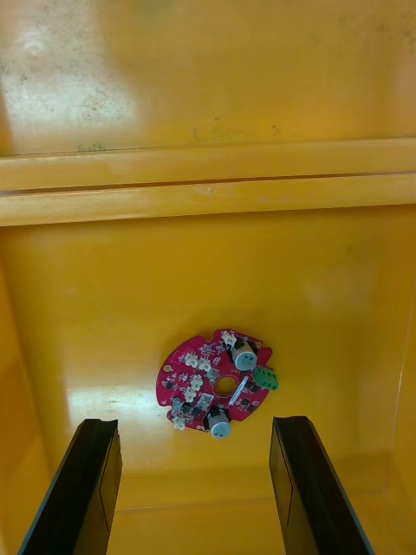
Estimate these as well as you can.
The green connector at (x=262, y=376) width? Answer in a sentence.
Edge to edge, the green connector at (x=262, y=376) spans 2 centimeters.
Which is farther away in this picture, the circuit board at (x=190, y=380) or the bare yellow bin at (x=138, y=184)? Answer in a sentence.
Measured from the camera, the farther of the circuit board at (x=190, y=380) and the bare yellow bin at (x=138, y=184) is the circuit board.
What is the distance between the camera and the green connector at (x=262, y=376)? Answer in a sentence.
The range from the camera to the green connector at (x=262, y=376) is 26 centimeters.
